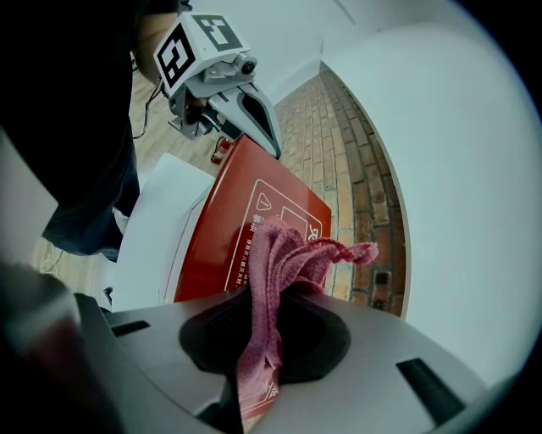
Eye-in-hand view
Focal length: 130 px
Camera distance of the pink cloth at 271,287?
The range from the camera to the pink cloth at 271,287 is 3.7 inches.
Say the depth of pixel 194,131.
Pixel 194,131 appears at a camera distance of 5.9 inches.
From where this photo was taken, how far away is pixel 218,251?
The camera sees pixel 218,251 at a depth of 3.6 inches.
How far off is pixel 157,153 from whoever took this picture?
By my estimate, pixel 157,153 is 38.6 inches from the camera.
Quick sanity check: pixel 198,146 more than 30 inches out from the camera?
Yes.
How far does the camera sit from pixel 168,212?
The depth at pixel 168,212 is 18.5 inches.
